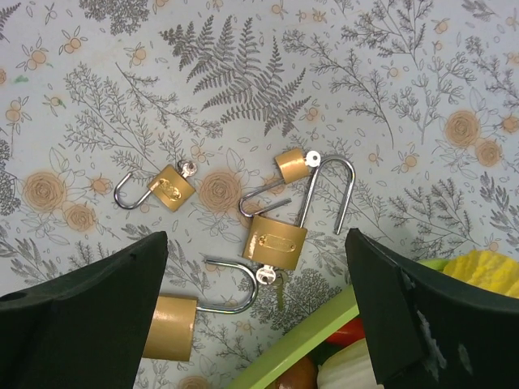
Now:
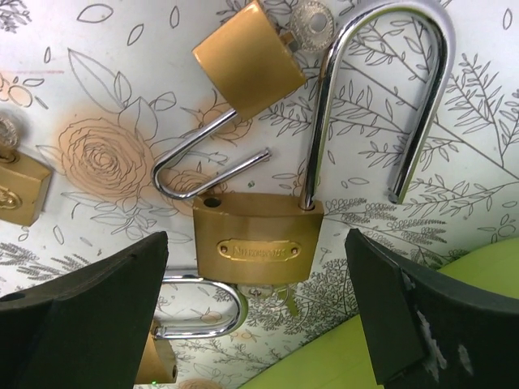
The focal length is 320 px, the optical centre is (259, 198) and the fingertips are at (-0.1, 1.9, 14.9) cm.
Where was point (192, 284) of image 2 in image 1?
[230, 272]
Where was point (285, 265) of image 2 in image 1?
[287, 255]
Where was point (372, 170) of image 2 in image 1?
[328, 219]
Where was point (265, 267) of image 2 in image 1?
[278, 254]
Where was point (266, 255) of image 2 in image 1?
[280, 246]
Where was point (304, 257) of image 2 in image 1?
[296, 253]
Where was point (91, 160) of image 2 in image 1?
[214, 190]
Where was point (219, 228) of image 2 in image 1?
[263, 227]
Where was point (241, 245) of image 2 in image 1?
[270, 238]
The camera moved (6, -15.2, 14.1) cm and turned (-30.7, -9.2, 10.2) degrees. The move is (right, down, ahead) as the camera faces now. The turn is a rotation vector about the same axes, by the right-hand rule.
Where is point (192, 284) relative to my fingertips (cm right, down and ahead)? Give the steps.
In image 1: (230, 272)
Lens distortion: small
With the camera's turn undone = (230, 272) rotated by (30.7, 9.2, -10.2) degrees = (280, 96)
Disparity in y = 96 - 284 = -188 px
Pixels from centre = 96 - 198 = -102 px
Depth = (focal length * move down - pixels from centre * move ahead) / disparity = (320 * (-15.2) - (-102) * 14.1) / (-188) = (-4864 - (-1438.2)) / (-188) = -3425.8 / (-188) = 18.2 cm
Right of the camera = (x - centre x) * depth / focal length = (192 - 259) * 18.2 / 320 = -3.8 cm
Down from the camera = (y - centre y) * depth / focal length = (284 - 198) * 18.2 / 320 = 4.9 cm
From the fingertips = (right, down, depth) - fingertips = (-3.8, 4.9, 18.2) - (-0.1, 1.9, 14.9) = (-3.7, 3.0, 3.3) cm
If I closed now, would that point be between the fingertips? no
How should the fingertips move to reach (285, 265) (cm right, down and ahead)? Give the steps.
In image 1: (287, 255)
Lens distortion: small
With the camera's turn undone = (287, 255) rotated by (30.7, 9.2, -10.2) degrees = (338, 66)
Disparity in y = 66 - 265 = -199 px
Pixels from centre = 66 - 198 = -132 px
Depth = (focal length * move down - pixels from centre * move ahead) / disparity = (320 * (-15.2) - (-132) * 14.1) / (-199) = (-4864 - (-1861.2)) / (-199) = -3002.8 / (-199) = 15.1 cm
Right of the camera = (x - centre x) * depth / focal length = (285 - 259) * 15.1 / 320 = 1.2 cm
Down from the camera = (y - centre y) * depth / focal length = (265 - 198) * 15.1 / 320 = 3.2 cm
From the fingertips = (right, down, depth) - fingertips = (1.2, 3.2, 15.1) - (-0.1, 1.9, 14.9) = (1.3, 1.3, 0.2) cm
If I closed now, would that point be between the fingertips? yes
